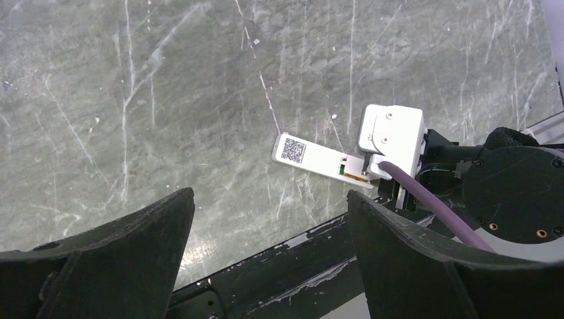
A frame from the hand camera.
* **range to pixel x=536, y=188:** 6.2 inches.
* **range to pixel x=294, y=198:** 15.0 inches.
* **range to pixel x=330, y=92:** 15.7 inches.
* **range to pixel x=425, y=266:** 2.7 inches.
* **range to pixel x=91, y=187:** 12.0 inches.
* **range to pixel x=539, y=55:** 21.6 inches.
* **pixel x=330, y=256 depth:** 15.6 inches.
